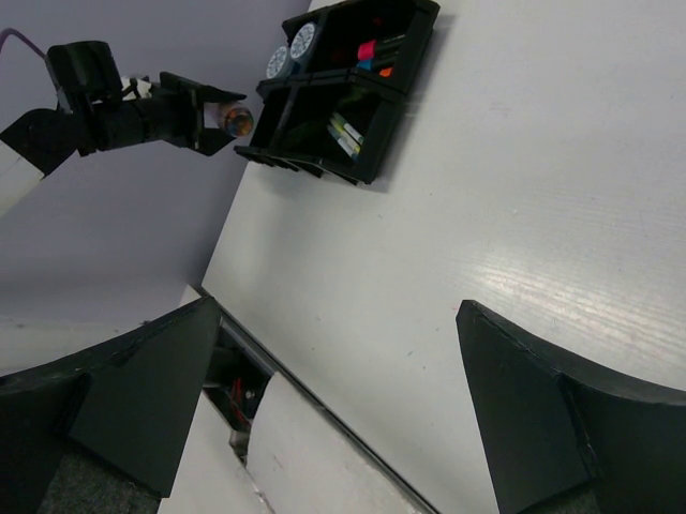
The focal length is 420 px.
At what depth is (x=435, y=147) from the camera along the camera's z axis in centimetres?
49.2

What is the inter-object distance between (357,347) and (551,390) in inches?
16.78

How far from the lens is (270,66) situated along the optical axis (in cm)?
72.3

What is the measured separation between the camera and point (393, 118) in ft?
1.73

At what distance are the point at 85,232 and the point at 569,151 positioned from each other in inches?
30.59

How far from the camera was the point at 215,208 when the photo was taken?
0.88 m

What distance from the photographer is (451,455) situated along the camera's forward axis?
37.7 cm

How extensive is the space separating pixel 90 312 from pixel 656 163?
88.9cm

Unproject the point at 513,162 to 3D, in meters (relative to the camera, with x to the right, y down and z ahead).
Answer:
(0.159, -0.090, 0.411)

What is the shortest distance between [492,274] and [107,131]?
46.3cm

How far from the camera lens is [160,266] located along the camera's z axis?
0.85 m

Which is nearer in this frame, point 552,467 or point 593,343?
point 552,467

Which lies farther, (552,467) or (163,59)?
(163,59)

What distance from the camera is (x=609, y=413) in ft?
0.20

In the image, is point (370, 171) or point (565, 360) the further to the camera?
point (370, 171)

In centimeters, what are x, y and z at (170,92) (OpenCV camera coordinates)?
(-24.5, -21.8, 56.4)

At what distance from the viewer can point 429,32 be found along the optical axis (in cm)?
52.4
